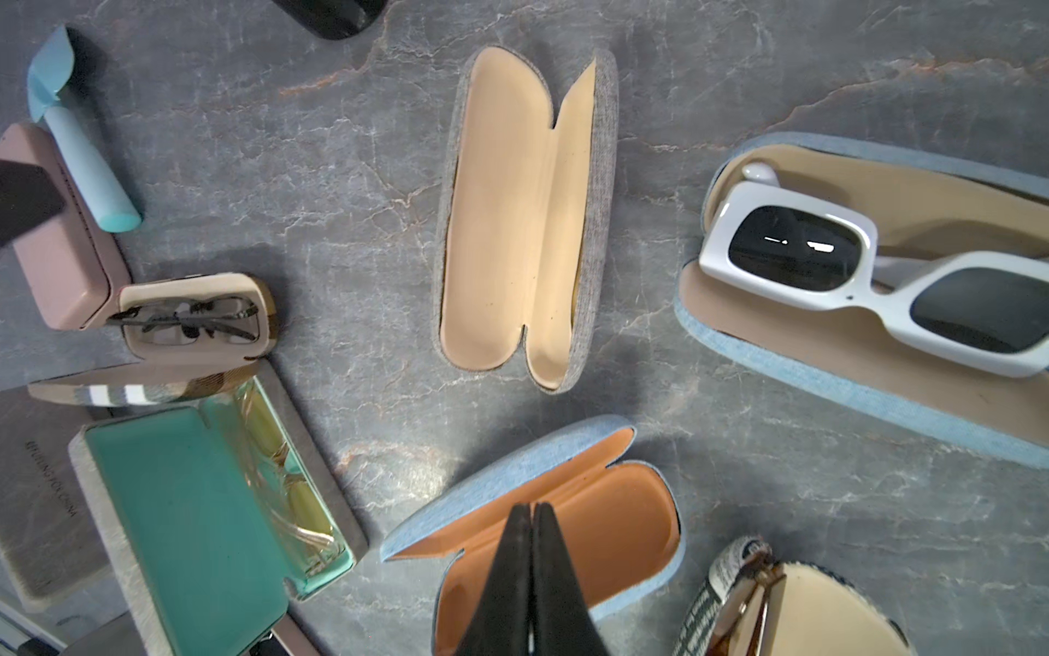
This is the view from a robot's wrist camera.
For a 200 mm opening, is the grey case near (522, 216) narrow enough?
Yes.
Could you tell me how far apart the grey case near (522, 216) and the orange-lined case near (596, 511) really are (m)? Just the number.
0.163
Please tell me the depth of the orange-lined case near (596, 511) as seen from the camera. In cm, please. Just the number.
20.8
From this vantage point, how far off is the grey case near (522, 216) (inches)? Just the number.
8.5
